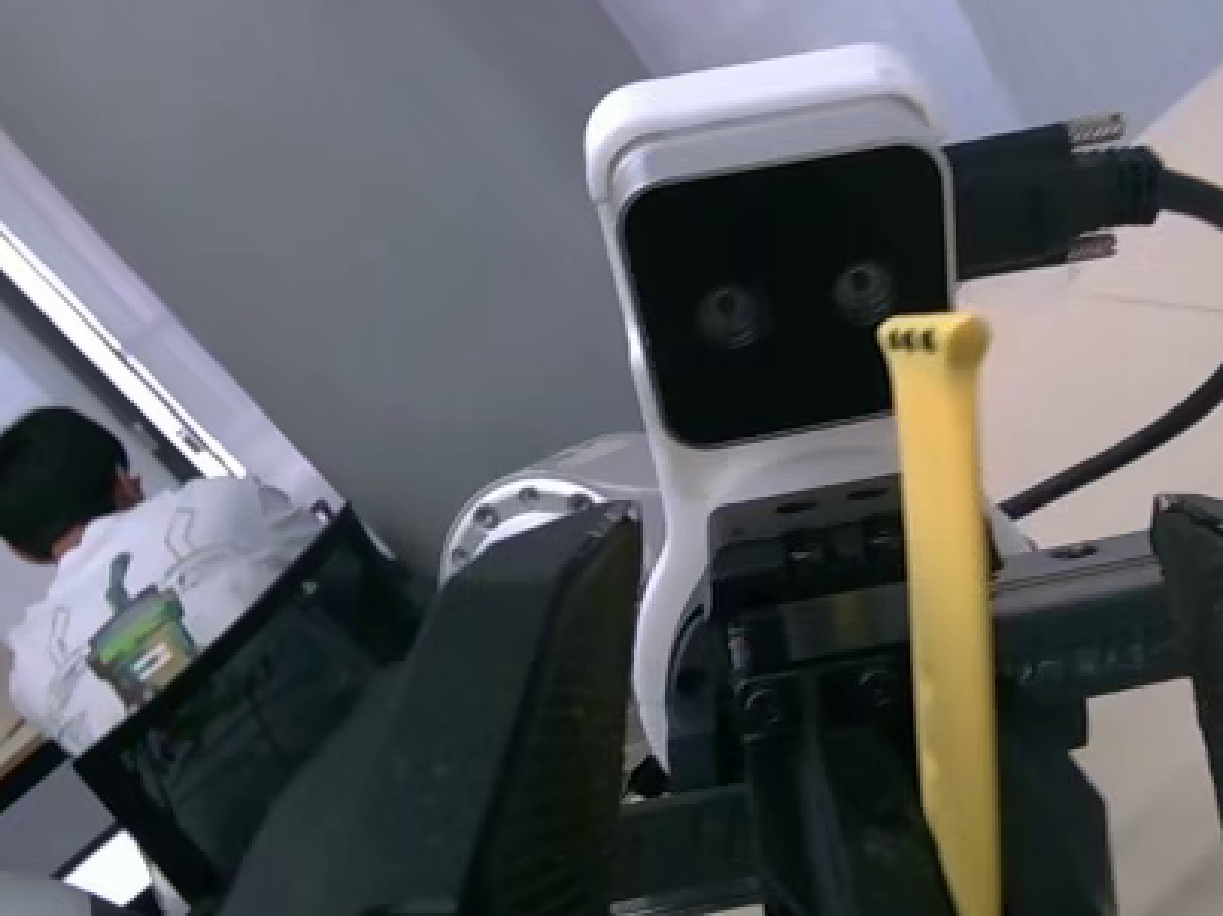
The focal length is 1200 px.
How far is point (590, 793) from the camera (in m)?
0.076
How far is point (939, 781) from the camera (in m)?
0.107
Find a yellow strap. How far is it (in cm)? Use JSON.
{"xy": [936, 356], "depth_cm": 10.5}
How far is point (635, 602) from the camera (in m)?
0.095
